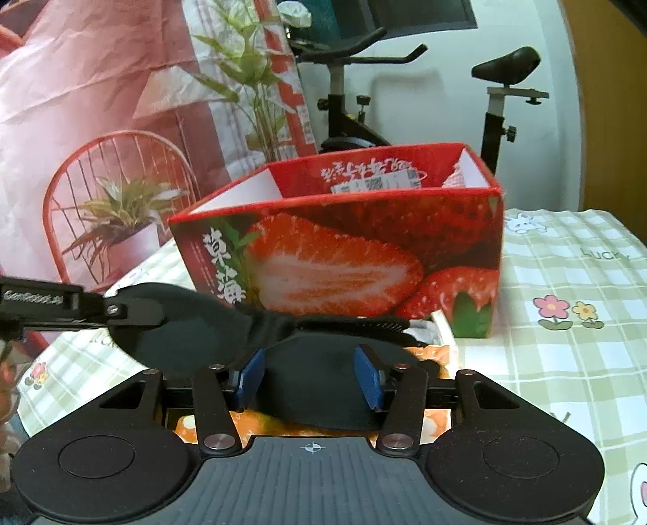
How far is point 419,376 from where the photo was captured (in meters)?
0.087

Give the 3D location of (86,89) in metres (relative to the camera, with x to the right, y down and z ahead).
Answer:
(-0.506, -0.439, 0.434)

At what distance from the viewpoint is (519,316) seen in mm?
230

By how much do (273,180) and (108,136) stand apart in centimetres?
44.1

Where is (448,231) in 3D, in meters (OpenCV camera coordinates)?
(0.094, -0.034, 0.188)

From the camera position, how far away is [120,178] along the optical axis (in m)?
0.571

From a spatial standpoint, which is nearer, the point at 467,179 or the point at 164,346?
the point at 164,346

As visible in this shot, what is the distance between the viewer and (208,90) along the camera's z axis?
2.242 feet

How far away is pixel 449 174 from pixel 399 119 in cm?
99.8

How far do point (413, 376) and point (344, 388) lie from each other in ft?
0.158

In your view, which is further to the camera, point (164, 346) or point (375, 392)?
point (164, 346)

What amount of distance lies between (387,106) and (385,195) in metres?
1.233

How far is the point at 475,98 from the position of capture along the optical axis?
895mm

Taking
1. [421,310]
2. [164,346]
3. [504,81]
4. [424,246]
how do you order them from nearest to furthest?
[164,346]
[424,246]
[421,310]
[504,81]

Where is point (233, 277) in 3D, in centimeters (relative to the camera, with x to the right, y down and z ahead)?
(-7.4, -0.5, 29.4)

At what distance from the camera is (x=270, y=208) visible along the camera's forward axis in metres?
0.233

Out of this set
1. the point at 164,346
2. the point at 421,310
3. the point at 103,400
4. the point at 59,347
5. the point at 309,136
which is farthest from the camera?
the point at 309,136

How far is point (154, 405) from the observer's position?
0.066 m

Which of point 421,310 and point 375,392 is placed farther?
point 421,310

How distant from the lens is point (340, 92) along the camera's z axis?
3.196 ft

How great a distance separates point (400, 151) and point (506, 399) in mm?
375

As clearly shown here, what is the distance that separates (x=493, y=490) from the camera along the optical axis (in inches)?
1.45

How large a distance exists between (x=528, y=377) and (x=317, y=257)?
196mm
